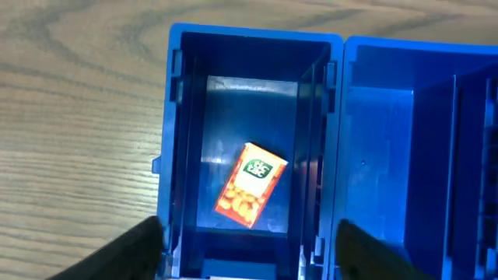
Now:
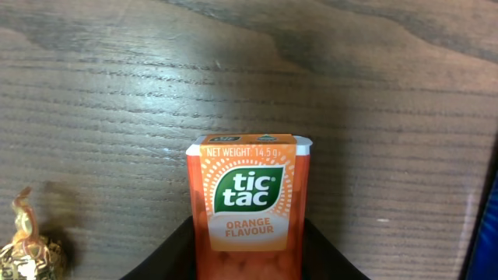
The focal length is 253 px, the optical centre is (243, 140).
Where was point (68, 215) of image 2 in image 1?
out of view
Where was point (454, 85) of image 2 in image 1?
out of view
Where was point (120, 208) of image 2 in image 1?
out of view
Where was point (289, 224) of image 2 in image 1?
moved
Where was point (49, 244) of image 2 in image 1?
out of view
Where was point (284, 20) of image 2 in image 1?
out of view
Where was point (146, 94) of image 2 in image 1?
out of view
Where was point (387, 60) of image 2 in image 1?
out of view
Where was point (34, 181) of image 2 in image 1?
out of view
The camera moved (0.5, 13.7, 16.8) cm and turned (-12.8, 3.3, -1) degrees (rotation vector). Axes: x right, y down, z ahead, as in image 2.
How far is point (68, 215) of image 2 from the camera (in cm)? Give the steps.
Match in image 1: out of view, so can't triangulate
Depth by eye ~ 8.9 cm
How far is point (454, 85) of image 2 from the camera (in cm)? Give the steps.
Match in image 1: out of view, so can't triangulate
Depth by eye ~ 8.5 cm
